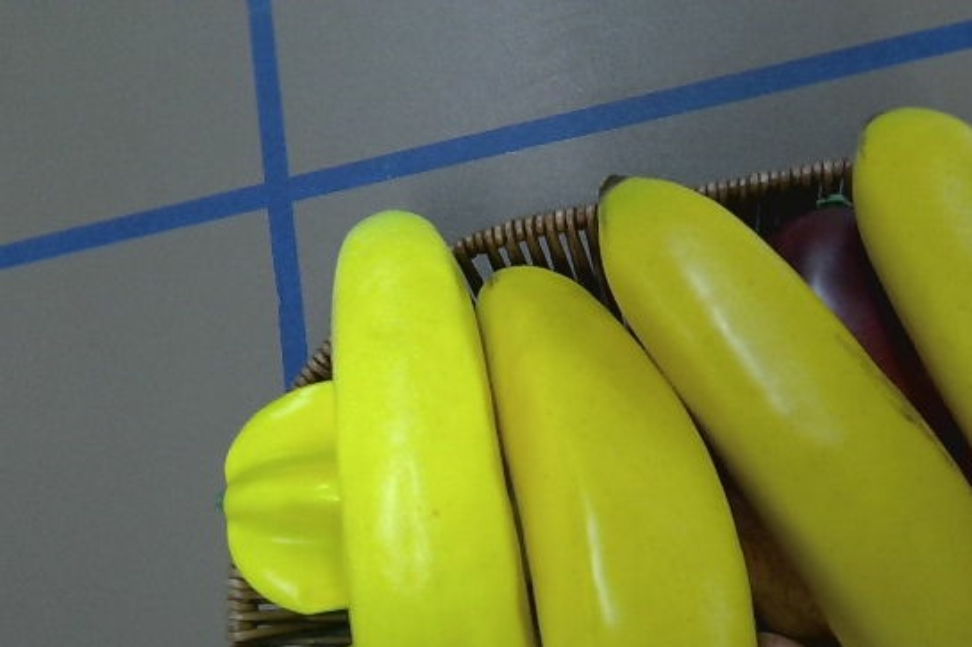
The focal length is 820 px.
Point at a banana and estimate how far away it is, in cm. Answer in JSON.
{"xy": [636, 571], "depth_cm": 14.2}
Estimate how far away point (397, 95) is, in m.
0.314
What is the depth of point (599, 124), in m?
0.301
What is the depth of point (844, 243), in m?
0.214
